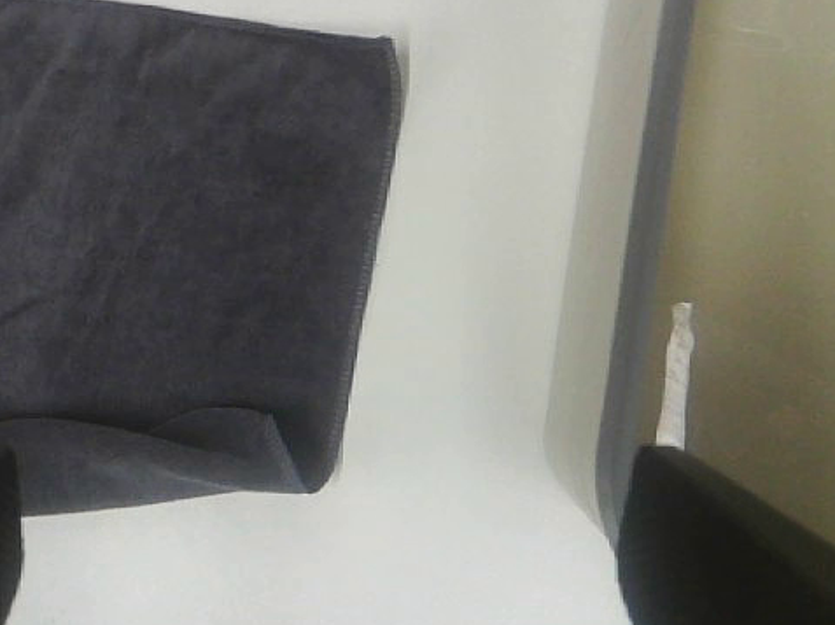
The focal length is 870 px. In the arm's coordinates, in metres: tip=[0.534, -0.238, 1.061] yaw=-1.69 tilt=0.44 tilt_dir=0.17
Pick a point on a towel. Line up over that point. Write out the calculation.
Towel: pixel (93, 224)
Going straight down, the gripper lands at: (390, 376)
Error right in the picture ≈ -0.161 m
Error up in the picture ≈ 0.080 m
Picture right, in the arm's axes = (cos(yaw), sin(yaw)) = (cos(-1.69), sin(-1.69)) = (-0.119, -0.993)
Picture up, in the arm's axes = (-sin(yaw), cos(yaw)) = (0.993, -0.119)
Move = error right · picture right + error up · picture up = -0.161 · (-0.119, -0.993) + 0.080 · (0.993, -0.119) = (0.099, 0.150) m
Goal = tip + move = (0.534, -0.238) + (0.099, 0.150) = (0.633, -0.088) m
Length of the move = √(0.099² + 0.150²) = 0.180 m
Already lined up (within 0.02 m)? 0.180 ≥ 0.02, so no
